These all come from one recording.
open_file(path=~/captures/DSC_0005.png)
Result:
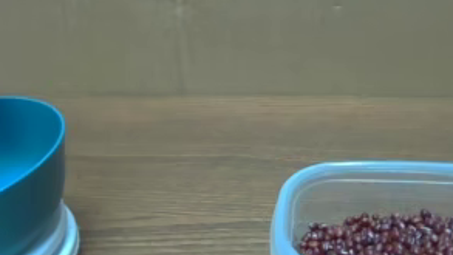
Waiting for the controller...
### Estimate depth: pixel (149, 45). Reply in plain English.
The distance between the lens and pixel (149, 45) is 63.8 centimetres.

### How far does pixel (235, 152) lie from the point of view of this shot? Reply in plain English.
Pixel (235, 152) sits 51.6 centimetres from the camera.

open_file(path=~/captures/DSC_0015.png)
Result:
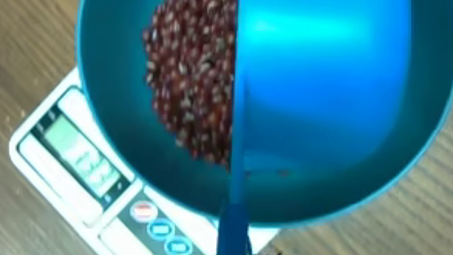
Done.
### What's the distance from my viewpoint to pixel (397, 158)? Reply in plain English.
Pixel (397, 158) sits 21.6 centimetres from the camera.

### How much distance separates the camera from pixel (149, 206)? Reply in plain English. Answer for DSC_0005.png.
Measured from the camera, pixel (149, 206) is 44.1 centimetres away.

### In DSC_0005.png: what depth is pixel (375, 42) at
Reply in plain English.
Pixel (375, 42) has a depth from the camera of 58.4 centimetres.

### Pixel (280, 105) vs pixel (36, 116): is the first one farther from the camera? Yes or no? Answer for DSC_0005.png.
yes

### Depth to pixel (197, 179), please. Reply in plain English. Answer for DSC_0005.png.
The z-distance from the camera to pixel (197, 179) is 47.3 centimetres.

